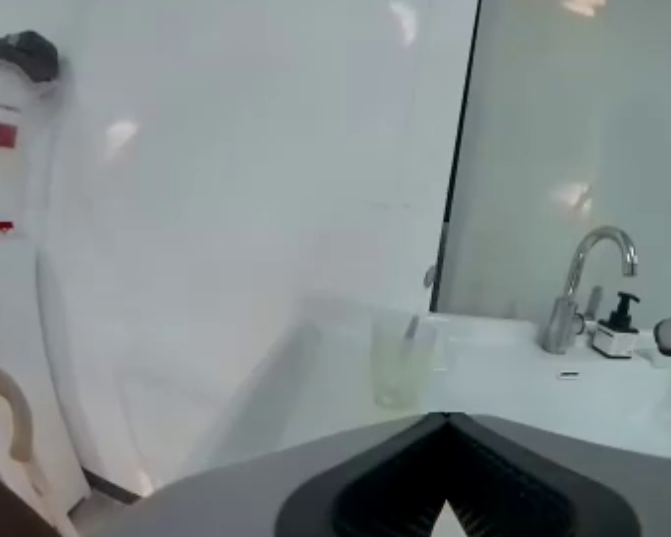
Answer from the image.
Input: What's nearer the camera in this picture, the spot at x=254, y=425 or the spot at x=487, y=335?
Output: the spot at x=254, y=425
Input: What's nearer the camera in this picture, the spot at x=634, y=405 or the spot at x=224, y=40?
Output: the spot at x=634, y=405
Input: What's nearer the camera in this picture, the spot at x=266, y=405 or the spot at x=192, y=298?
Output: the spot at x=266, y=405
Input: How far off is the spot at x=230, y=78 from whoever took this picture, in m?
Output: 0.576 metres
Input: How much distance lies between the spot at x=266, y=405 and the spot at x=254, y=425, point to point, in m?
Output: 0.036 metres
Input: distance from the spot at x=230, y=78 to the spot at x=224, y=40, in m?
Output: 0.097 metres
